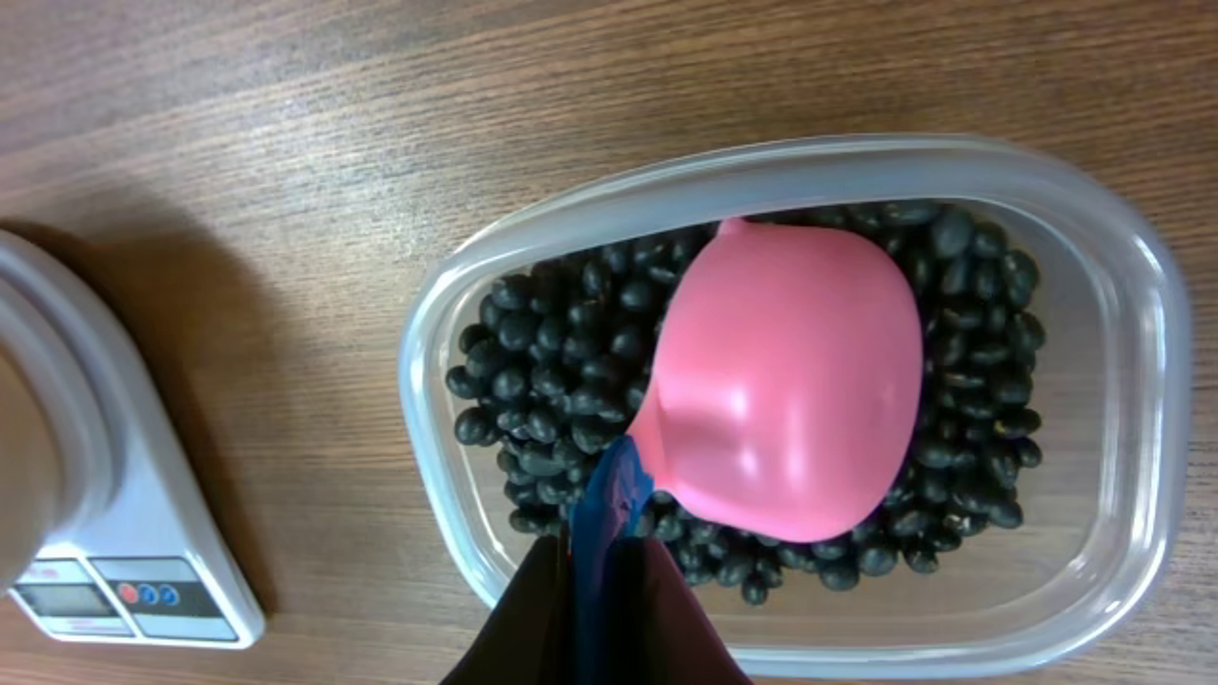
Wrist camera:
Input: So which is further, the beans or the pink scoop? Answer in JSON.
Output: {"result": "beans"}
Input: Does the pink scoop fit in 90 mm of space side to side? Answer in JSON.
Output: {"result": true}
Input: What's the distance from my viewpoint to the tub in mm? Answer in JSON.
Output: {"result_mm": 114}
